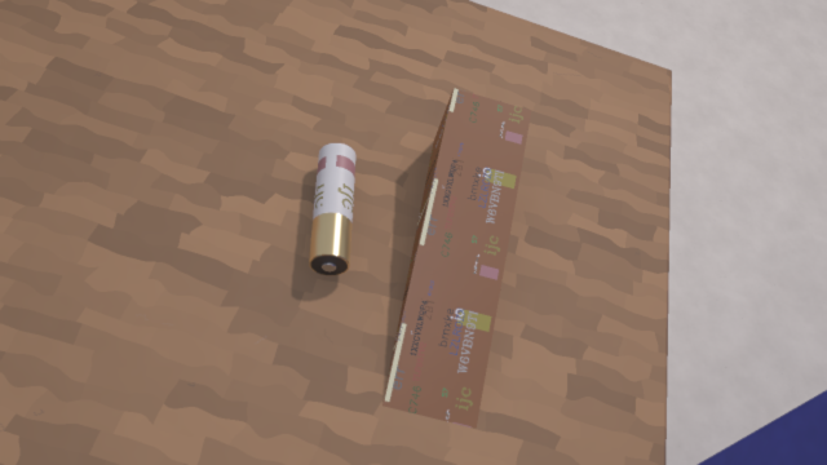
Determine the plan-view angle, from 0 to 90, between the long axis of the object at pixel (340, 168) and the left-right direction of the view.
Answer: approximately 90 deg
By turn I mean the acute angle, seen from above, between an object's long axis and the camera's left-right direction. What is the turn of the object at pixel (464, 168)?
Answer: approximately 81 deg
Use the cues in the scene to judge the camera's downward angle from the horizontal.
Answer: approximately 53 deg
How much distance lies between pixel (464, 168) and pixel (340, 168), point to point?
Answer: approximately 5.9 centimeters
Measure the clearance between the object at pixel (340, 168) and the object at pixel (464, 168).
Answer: approximately 2.8 centimeters
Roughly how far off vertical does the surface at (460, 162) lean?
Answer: approximately 75 deg
